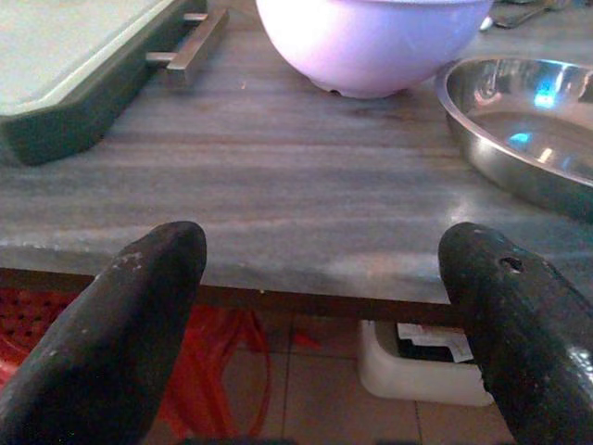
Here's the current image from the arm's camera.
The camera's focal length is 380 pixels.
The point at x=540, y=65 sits 22.1 cm from the camera.
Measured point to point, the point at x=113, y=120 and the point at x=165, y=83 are 5.0 cm apart.
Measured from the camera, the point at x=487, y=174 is 17.7 cm away.
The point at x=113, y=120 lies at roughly 19.9 cm from the camera.
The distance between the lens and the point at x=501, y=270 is 7.7 cm.
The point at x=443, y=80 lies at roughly 19.2 cm from the camera.
